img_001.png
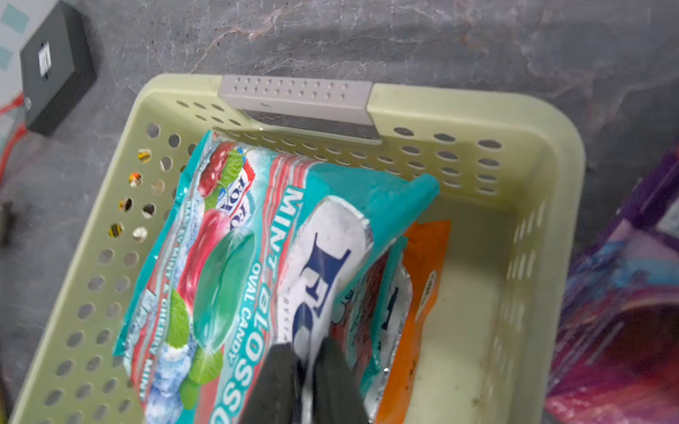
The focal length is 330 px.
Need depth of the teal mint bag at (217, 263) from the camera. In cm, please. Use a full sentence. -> The range from the camera to the teal mint bag at (217, 263) is 14 centimetres.
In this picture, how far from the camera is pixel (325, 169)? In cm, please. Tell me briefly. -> The camera's distance to pixel (325, 169) comes out to 12 centimetres.
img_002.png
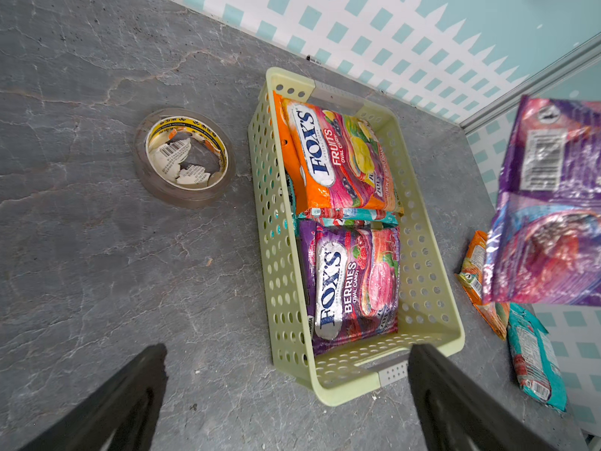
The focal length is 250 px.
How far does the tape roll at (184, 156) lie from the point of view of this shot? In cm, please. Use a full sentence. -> Seen from the camera, the tape roll at (184, 156) lies at a depth of 25 centimetres.
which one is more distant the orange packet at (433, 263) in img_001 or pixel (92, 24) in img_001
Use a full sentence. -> Between pixel (92, 24) in img_001 and the orange packet at (433, 263) in img_001, the one that lies farther from the camera is pixel (92, 24) in img_001.
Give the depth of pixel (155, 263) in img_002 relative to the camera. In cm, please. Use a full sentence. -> Pixel (155, 263) in img_002 lies at roughly 22 centimetres from the camera.
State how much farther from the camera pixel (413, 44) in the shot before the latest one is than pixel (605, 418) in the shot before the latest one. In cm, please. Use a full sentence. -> The range offset of pixel (413, 44) in the shot before the latest one beyond pixel (605, 418) in the shot before the latest one is 8 centimetres.
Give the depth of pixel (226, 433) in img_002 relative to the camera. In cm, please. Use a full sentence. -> The estimated depth of pixel (226, 433) in img_002 from the camera is 22 centimetres.
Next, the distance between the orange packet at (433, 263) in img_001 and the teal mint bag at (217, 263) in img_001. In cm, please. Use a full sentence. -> In the real scene, the orange packet at (433, 263) in img_001 and the teal mint bag at (217, 263) in img_001 are separated by 11 centimetres, point to point.
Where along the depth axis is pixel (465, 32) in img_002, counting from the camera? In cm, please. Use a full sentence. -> From the lens, pixel (465, 32) in img_002 is about 51 centimetres away.
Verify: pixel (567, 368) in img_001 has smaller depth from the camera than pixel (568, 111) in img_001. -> yes
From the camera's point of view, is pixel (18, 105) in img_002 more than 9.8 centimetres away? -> yes
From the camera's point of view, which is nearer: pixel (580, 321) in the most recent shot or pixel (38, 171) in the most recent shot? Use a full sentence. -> Of pixel (580, 321) in the most recent shot and pixel (38, 171) in the most recent shot, the shallower in depth is pixel (38, 171) in the most recent shot.
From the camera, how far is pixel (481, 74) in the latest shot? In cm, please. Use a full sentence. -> The camera is separated from pixel (481, 74) in the latest shot by 62 centimetres.
